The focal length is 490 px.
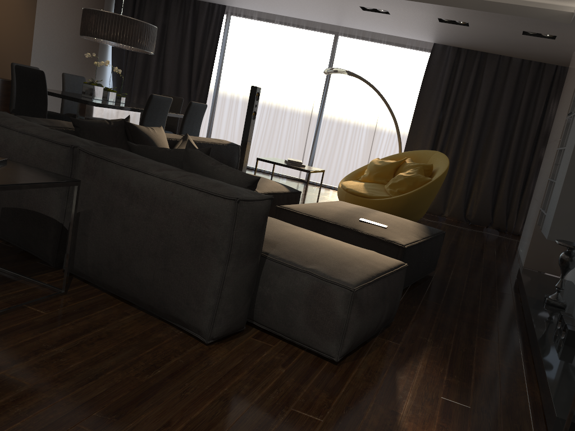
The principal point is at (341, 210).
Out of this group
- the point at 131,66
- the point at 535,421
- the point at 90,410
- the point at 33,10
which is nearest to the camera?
the point at 90,410

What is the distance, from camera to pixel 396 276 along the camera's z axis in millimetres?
2649

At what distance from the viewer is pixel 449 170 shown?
7.51 metres

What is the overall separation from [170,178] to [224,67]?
6.62 metres

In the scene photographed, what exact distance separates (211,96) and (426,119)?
12.1ft

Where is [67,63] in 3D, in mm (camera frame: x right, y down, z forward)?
(-4298, -2306, 7749)

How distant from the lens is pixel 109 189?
236 centimetres

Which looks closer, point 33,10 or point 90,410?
point 90,410

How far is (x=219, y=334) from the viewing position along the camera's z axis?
86.1 inches

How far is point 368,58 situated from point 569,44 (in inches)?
126

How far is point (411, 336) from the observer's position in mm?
2773

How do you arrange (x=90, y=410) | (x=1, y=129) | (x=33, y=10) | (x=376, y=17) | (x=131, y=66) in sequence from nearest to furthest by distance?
1. (x=90, y=410)
2. (x=1, y=129)
3. (x=376, y=17)
4. (x=33, y=10)
5. (x=131, y=66)

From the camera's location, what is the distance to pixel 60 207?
2.57 m

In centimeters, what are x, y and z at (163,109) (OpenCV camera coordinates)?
(-194, -110, 538)

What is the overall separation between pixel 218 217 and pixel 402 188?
12.0 ft

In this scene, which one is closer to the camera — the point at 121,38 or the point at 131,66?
the point at 121,38

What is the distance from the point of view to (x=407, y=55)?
7721mm

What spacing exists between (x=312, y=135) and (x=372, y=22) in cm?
219

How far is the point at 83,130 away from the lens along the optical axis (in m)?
3.31

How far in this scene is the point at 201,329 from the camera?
217 centimetres

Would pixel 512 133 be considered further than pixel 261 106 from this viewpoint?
No

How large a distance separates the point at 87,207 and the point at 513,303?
306 centimetres

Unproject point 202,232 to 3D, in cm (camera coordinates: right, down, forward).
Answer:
(-60, 9, 212)
